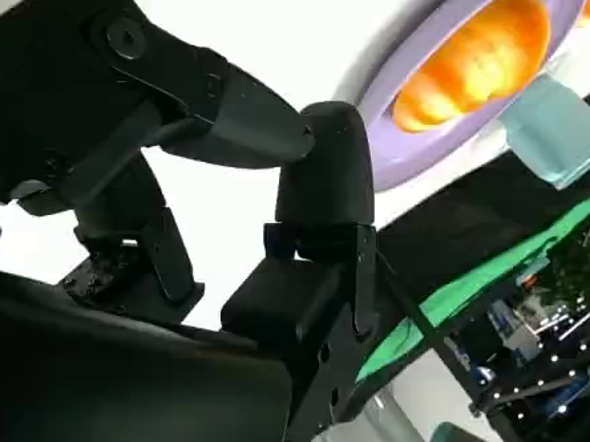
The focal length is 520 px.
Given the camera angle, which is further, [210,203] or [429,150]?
[429,150]

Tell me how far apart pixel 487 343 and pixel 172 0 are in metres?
3.501

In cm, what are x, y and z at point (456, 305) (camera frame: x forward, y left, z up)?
(103.2, -32.2, -17.0)

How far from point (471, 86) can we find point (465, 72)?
0.010m

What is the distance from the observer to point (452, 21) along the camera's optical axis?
25.9cm

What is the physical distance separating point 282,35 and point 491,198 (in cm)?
86.7

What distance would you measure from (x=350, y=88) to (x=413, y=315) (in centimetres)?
65.1

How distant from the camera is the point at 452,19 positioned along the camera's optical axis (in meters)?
0.260

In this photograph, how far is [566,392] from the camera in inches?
188.34

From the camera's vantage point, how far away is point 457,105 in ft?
1.008

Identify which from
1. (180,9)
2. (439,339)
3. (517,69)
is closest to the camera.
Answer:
(180,9)

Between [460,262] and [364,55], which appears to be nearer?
[364,55]

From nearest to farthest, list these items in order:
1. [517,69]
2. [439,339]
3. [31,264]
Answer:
[31,264]
[517,69]
[439,339]

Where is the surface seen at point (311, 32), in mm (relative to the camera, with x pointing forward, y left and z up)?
(234, -7, 84)

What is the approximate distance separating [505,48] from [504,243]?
0.742 m

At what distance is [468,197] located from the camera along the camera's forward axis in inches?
39.66

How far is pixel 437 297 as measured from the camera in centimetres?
95.1

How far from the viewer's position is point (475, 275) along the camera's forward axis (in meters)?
0.967

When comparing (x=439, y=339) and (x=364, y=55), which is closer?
(x=364, y=55)

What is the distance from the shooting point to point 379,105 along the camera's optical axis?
0.951 feet

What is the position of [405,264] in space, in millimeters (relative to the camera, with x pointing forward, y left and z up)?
(959, -204, -81)

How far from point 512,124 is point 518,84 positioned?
0.211 m

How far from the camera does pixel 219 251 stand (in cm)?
37.5
